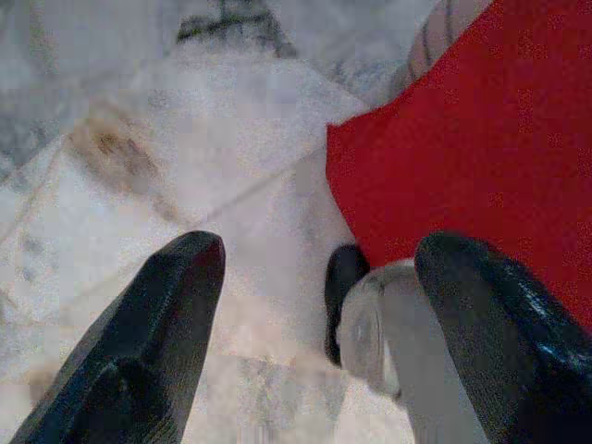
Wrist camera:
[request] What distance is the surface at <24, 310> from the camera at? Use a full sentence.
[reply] The camera sees the surface at <24, 310> at a depth of 63.0 cm.
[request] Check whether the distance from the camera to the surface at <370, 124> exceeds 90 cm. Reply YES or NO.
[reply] NO
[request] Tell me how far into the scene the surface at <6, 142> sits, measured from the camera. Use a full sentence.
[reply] The surface at <6, 142> sits 63.4 cm from the camera.
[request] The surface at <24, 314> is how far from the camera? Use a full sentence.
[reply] The surface at <24, 314> lies at roughly 63.0 cm from the camera.
